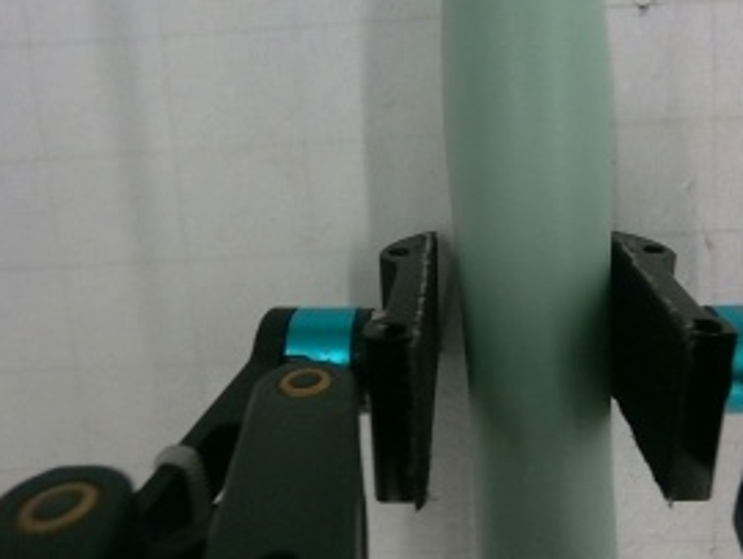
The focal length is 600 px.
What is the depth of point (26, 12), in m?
0.107
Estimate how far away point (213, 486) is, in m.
0.067
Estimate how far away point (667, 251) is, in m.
0.088
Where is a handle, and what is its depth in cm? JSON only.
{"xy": [532, 139], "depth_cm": 7.7}
